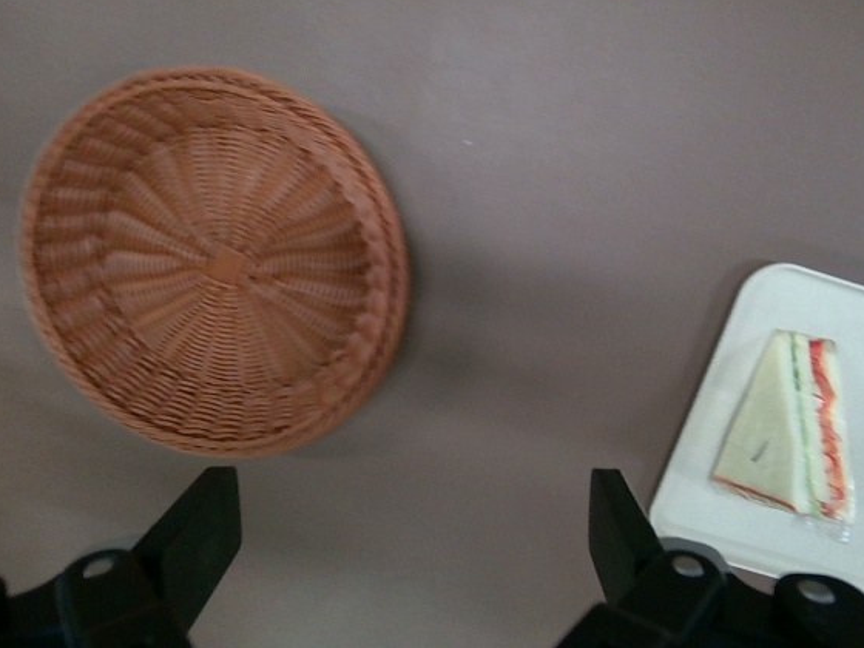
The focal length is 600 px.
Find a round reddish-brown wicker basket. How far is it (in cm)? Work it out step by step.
Location: (215, 263)
Opposite edges: (213, 68), (213, 454)
Apparent size = 454 - 68 = 386 px
Real size ≈ 29.1 cm
Distance = focal length · real size / apparent size = 600 · 29.1 / 386 = 45.2 cm
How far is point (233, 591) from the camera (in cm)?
56.0
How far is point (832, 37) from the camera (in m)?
0.44
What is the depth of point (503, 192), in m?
0.47
